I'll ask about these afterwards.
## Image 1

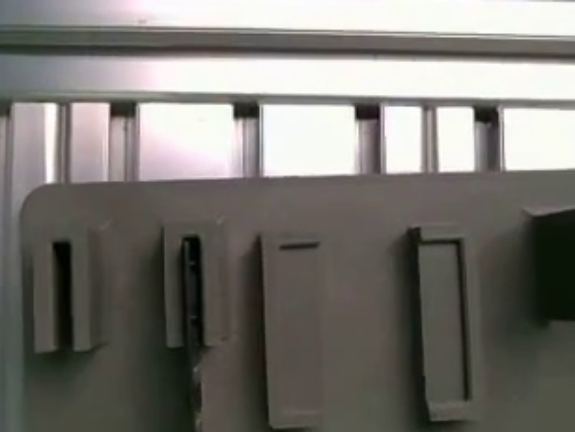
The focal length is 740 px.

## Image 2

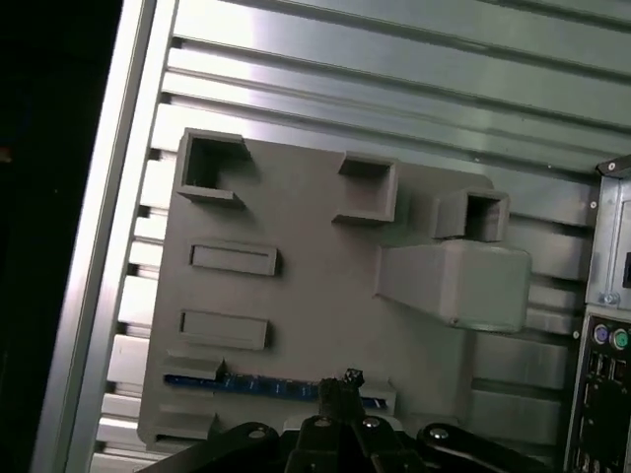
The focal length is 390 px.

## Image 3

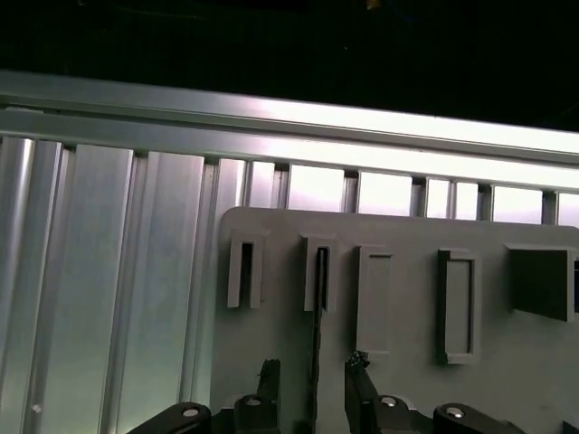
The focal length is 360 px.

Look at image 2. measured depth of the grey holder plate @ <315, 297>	0.262 m
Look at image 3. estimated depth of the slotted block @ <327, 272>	0.172 m
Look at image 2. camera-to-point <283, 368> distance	0.259 m
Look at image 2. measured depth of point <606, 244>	0.270 m
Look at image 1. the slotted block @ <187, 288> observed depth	0.203 m
